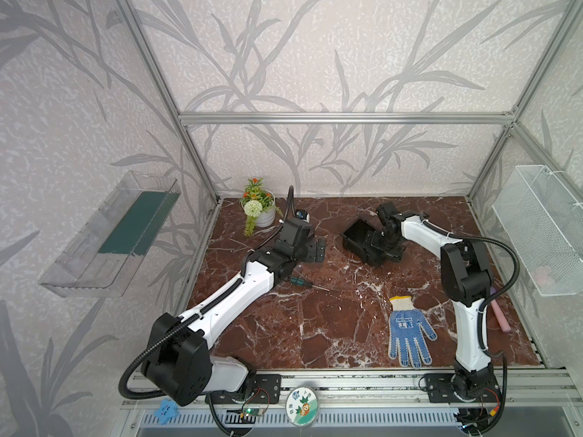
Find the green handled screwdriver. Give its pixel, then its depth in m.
(298, 280), 0.943 m
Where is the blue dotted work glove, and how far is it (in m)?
(408, 325), 0.863 m
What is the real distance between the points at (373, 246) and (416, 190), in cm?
49.3
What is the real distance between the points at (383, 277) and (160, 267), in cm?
76.6
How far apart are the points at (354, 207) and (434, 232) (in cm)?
57.2
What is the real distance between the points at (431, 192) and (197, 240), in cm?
107.2
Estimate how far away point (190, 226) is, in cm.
109.2
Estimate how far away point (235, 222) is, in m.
1.15
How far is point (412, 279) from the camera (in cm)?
97.6
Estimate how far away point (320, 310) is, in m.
0.90
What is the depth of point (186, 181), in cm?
105.5
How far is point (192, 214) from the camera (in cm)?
110.9
